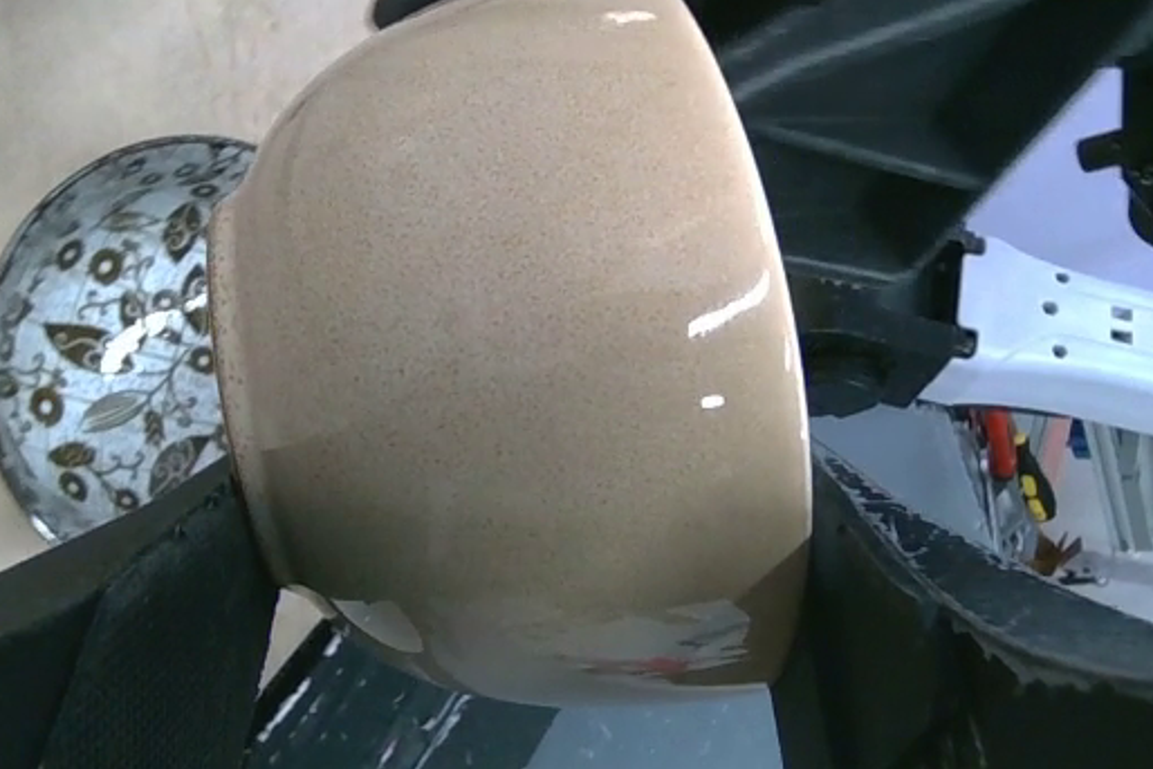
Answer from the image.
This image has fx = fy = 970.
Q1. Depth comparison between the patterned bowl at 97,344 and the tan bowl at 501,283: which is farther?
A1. The patterned bowl

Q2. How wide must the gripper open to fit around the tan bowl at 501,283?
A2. 6.5 cm

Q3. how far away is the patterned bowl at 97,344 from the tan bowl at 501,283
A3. 21.6 cm

